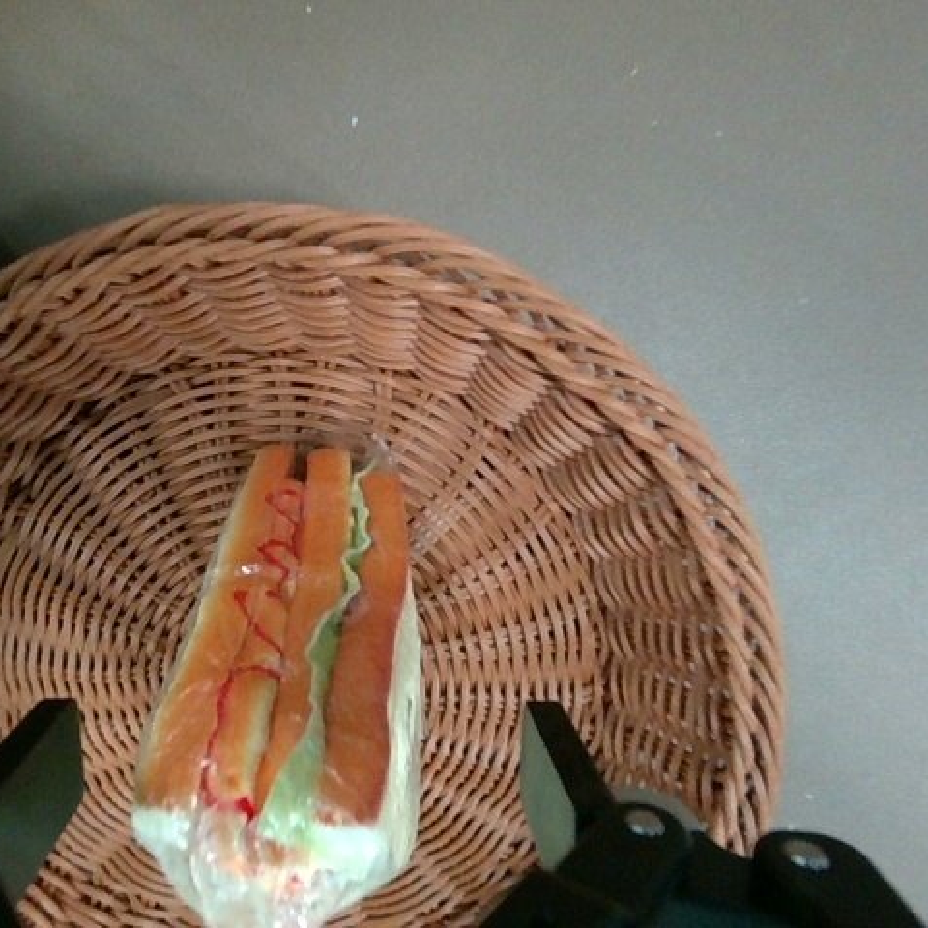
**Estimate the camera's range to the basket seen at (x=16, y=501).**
25.1 cm

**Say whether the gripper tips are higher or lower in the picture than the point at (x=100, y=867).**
higher

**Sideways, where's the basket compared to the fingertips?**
10.4 cm to the left

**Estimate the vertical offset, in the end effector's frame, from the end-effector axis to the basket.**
2.8 cm up

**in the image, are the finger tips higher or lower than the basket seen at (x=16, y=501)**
lower

